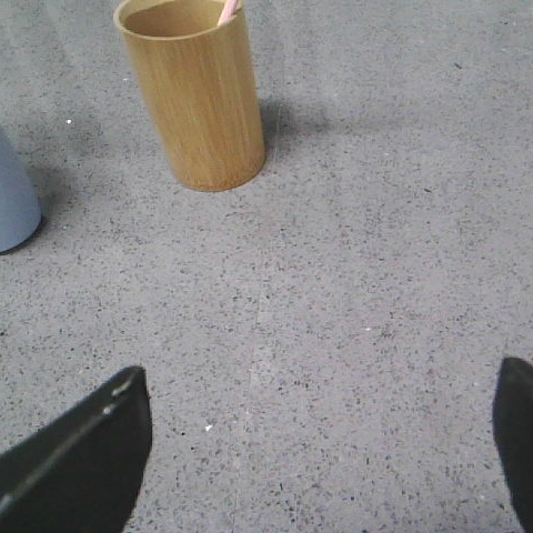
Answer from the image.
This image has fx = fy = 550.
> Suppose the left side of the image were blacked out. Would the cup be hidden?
yes
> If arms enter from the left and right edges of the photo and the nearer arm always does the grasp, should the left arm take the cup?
yes
